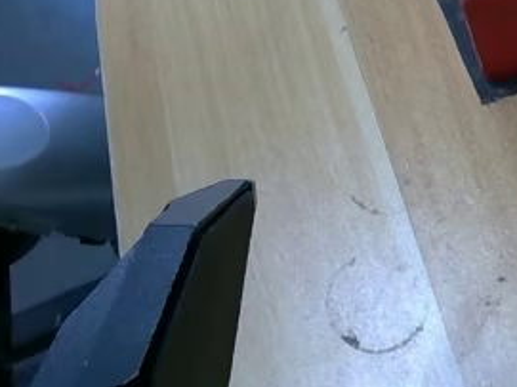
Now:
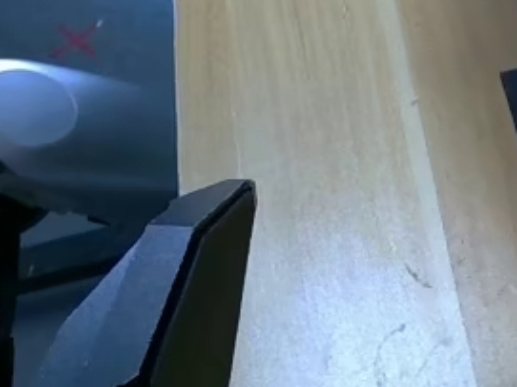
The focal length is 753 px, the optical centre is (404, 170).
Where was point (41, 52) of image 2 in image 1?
hidden
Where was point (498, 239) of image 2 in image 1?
[446, 150]
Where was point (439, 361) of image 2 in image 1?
[395, 289]
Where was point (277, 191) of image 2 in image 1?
[209, 142]
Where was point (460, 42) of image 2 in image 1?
out of view
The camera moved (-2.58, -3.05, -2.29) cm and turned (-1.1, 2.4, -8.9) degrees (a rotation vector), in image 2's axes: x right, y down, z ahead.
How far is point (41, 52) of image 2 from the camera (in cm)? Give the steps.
Same point in image 1: hidden, so can't triangulate
Depth by eye ≈ 134.2 cm
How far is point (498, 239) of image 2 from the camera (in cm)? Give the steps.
Same point in image 1: (446, 150)
Lens distortion: small
Without the rotation = (446, 150) rotated by (1.1, -2.4, 8.9) degrees = (418, 140)
Shift in y = 140 − 239 = -99 px
Pixels from centre = 140 − 170 = -30 px
Depth = (focal length × move down − pixels from centre × move ahead) ÷ shift = (753 × (-3.05) − (-30) × (-2.29)) ÷ (-99) = (-2296.65 − 68.7) ÷ (-99) = -2365.35 ÷ (-99) = 23.9 cm
